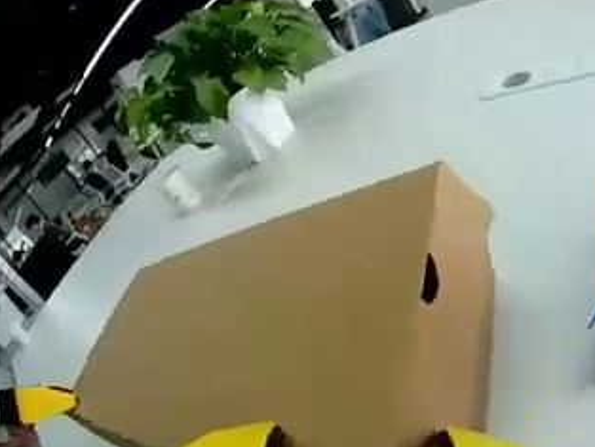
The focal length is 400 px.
Prompt: Is pixel (322,164) at a shallower depth than pixel (257,147)? Reply YES or NO.
Response: YES

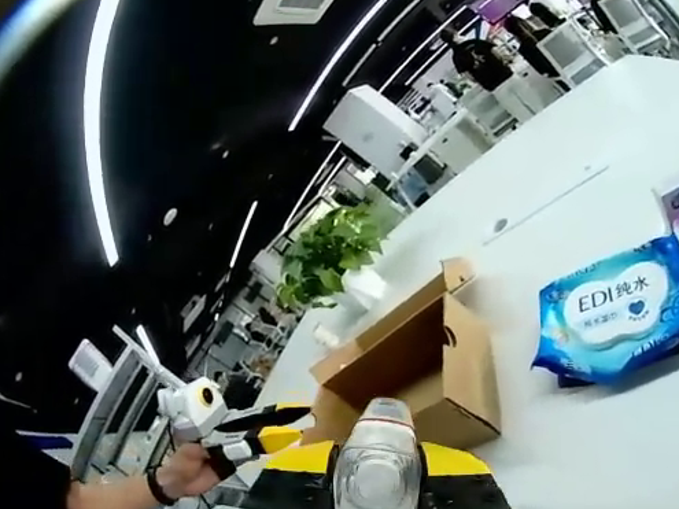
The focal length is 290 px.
Prompt: Is pixel (354,143) at a shallower depth than pixel (613,246)? Reply YES or NO.
Response: NO

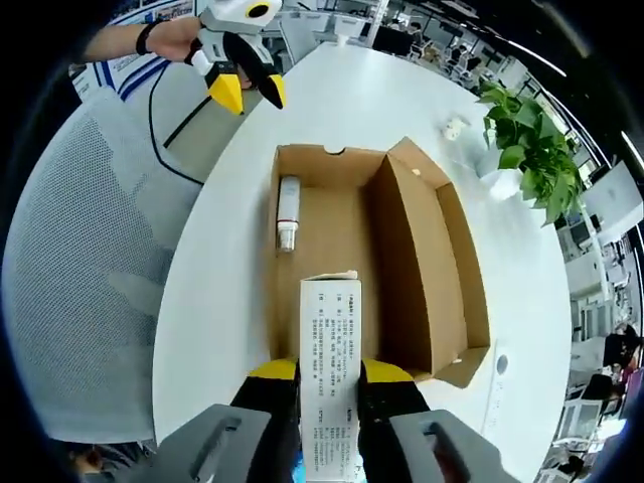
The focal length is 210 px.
Prompt: Is pixel (481,321) at a shallower depth than pixel (447,222)? Reply YES or NO.
Response: YES

